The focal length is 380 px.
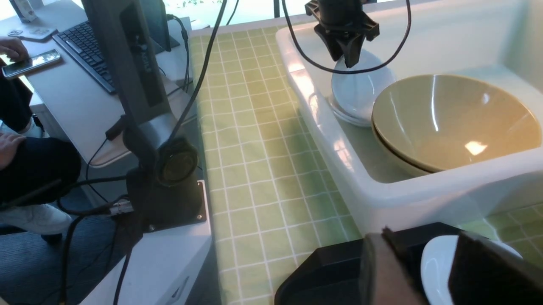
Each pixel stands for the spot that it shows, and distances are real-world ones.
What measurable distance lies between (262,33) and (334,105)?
37.7 cm

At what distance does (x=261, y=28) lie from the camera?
98.7 cm

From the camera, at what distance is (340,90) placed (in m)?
0.696

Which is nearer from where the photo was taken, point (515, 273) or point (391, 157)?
point (515, 273)

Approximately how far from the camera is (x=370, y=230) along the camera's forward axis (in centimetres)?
48.2

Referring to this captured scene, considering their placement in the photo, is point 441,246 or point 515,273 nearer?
point 515,273

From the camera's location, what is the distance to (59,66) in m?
1.194

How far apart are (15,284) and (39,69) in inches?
33.56

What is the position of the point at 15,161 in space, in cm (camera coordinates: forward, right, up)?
(104.1, -70.8, -0.5)

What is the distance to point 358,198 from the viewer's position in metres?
0.452

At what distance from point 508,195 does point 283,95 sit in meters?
0.437

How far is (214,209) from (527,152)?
41.3cm

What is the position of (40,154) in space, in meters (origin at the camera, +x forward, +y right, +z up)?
(1.063, -0.653, 0.014)

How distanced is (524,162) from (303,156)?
0.315m

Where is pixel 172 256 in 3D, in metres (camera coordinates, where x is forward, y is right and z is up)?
(0.562, -0.154, -0.141)

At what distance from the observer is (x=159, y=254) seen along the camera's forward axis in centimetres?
56.5

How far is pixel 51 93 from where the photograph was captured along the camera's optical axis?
3.586ft

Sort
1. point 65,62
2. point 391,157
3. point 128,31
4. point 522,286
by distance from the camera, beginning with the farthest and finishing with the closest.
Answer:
point 65,62 → point 391,157 → point 128,31 → point 522,286

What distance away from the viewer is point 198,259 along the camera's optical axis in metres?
0.571

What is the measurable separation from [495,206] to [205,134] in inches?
18.75

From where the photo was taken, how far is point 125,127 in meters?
0.455

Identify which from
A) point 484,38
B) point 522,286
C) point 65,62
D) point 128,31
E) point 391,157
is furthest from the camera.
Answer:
point 65,62

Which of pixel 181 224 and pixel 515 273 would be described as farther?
pixel 181 224
